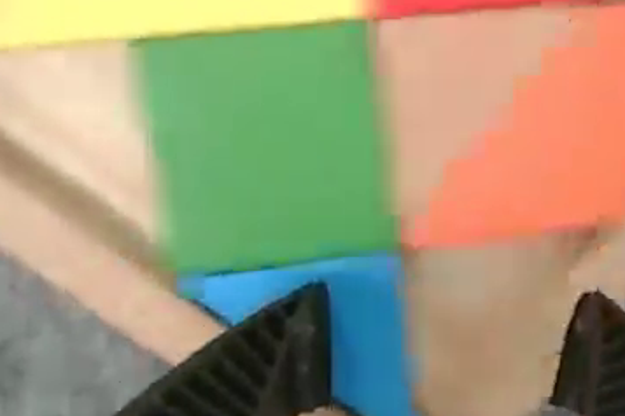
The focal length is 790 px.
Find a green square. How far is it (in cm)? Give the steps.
Pixel: (265, 121)
Opposite edges: (250, 32), (285, 264)
Size in pixels = √((285 - 250)² + (264 - 32)²) = 235 px
Real size ≈ 3.6 cm
Distance from the camera = focal length × real size / size in pixels = 790 × 3.6 / 235 = 12.1 cm
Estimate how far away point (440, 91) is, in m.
0.122
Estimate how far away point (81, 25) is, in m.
0.114
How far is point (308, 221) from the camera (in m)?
0.123
